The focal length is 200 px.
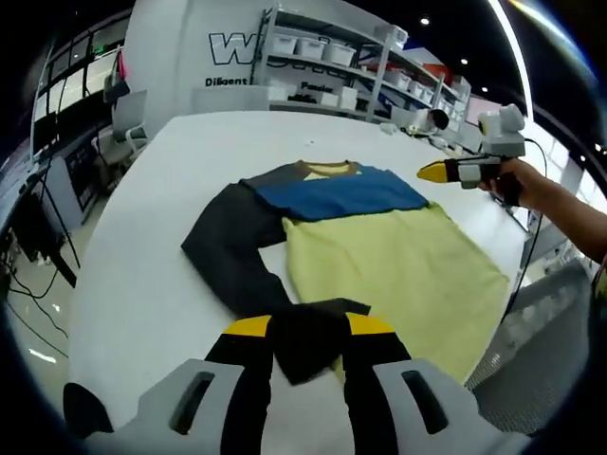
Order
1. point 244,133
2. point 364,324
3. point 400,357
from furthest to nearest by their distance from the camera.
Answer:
1. point 244,133
2. point 364,324
3. point 400,357

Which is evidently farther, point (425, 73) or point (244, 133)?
point (425, 73)

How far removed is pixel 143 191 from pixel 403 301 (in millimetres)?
412

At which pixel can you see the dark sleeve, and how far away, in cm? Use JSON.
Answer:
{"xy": [228, 251], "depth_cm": 18.4}

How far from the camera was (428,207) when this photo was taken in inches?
13.81

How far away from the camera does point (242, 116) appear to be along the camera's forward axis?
2.500ft

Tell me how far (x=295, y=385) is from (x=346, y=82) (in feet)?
11.235

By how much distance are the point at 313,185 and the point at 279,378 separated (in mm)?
277

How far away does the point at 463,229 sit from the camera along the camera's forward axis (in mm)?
331

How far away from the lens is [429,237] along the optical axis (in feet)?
0.917

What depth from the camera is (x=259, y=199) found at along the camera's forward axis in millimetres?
272

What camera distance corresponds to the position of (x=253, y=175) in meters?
0.336

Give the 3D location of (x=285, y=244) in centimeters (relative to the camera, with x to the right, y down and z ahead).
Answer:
(-2.4, 1.9, 22.3)

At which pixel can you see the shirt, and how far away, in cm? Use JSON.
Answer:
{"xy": [389, 261], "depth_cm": 22.6}

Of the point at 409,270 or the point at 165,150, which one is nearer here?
the point at 409,270

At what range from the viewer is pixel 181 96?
1643 mm

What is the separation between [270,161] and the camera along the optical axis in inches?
15.43

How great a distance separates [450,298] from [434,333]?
0.062 metres

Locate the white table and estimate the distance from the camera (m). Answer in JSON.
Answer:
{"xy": [141, 285], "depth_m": 0.142}

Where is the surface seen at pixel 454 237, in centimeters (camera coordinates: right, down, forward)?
(26.8, 1.9, 29.6)
